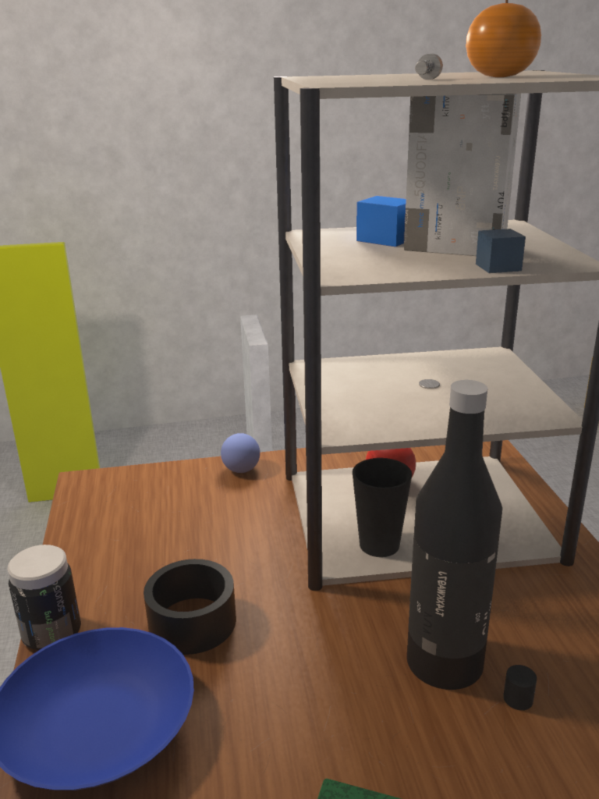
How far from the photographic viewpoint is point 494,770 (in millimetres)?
632

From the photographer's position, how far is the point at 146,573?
87.5cm

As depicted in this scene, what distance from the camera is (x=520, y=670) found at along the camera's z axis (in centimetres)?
69.3

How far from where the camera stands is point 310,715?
68.7 centimetres

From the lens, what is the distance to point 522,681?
68.1cm

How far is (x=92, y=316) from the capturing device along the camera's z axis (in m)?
2.984

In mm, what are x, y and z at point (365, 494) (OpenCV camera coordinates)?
(75, 107, 841)

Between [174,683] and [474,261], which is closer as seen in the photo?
[174,683]

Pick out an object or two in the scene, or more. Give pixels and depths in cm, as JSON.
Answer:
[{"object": "box", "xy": [458, 169], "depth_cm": 75.6}, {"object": "cup", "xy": [381, 504], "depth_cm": 84.0}]

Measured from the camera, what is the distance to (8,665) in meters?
1.992

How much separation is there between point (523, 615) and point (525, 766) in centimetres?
19.1

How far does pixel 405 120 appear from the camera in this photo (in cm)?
292.6

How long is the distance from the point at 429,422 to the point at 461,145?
290mm

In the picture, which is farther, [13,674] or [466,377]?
[466,377]

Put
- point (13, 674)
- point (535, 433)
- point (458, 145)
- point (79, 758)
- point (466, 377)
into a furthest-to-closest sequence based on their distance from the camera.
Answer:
1. point (466, 377)
2. point (535, 433)
3. point (458, 145)
4. point (13, 674)
5. point (79, 758)

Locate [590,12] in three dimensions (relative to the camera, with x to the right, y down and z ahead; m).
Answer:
(1.138, -1.510, 2.906)

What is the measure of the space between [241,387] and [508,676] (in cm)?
262.9

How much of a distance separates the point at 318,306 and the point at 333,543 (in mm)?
337
